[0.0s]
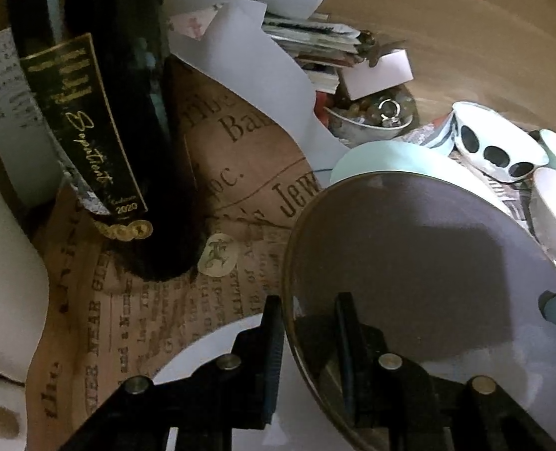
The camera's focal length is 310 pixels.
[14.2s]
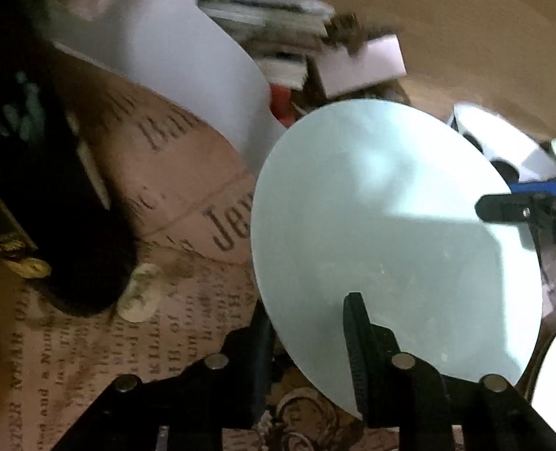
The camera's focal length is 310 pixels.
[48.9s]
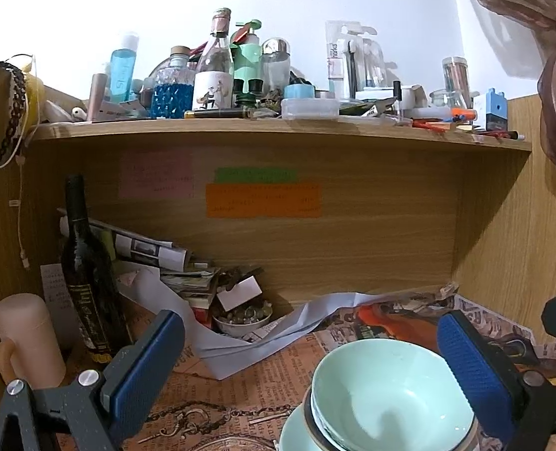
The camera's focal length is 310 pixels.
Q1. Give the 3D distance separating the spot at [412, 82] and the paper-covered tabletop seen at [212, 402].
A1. About 0.686 meters

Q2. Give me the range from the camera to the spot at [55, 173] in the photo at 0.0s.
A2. About 0.184 meters

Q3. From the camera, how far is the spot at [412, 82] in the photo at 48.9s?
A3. About 0.566 meters

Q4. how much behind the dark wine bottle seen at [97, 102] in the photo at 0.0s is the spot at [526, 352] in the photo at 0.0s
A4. About 0.029 meters

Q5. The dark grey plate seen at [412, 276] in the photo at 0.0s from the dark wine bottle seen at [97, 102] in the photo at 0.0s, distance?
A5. About 0.175 meters

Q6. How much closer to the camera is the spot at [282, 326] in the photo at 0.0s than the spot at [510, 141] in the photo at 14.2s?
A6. 0.176 meters

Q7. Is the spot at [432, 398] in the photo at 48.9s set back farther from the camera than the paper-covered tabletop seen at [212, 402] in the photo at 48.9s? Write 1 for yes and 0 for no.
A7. 0

